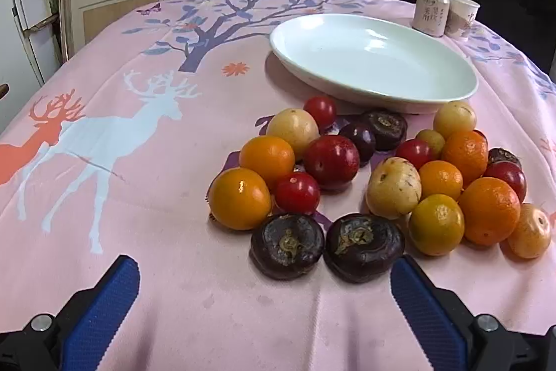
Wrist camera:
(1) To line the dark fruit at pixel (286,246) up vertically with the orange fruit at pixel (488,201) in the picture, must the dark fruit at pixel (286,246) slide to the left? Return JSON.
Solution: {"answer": "no"}
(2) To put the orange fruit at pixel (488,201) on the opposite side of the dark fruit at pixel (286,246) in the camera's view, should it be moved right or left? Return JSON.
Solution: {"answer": "left"}
